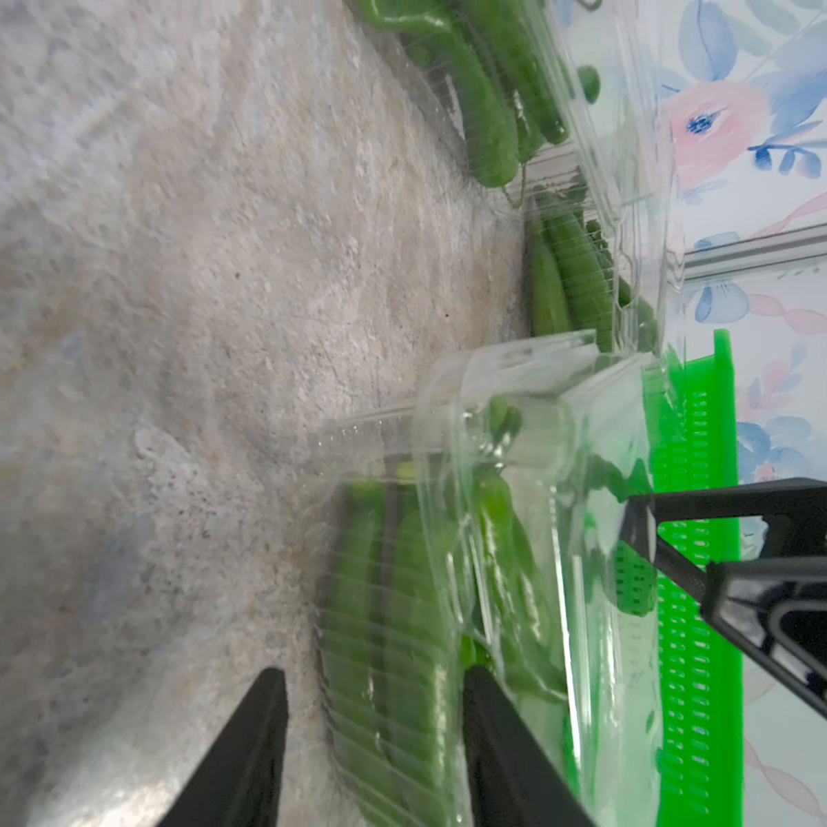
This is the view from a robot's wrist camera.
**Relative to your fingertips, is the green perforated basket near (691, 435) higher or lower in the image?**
The green perforated basket near (691, 435) is higher in the image.

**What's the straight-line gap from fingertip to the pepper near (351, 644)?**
That's about 35 millimeters.

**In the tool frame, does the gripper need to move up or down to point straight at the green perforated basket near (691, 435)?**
Move down.

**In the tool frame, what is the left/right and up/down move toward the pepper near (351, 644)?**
Move the gripper 7 millimeters left and 22 millimeters down.

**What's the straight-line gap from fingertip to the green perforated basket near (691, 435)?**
That's about 324 millimeters.

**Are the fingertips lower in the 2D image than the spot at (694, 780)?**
No.

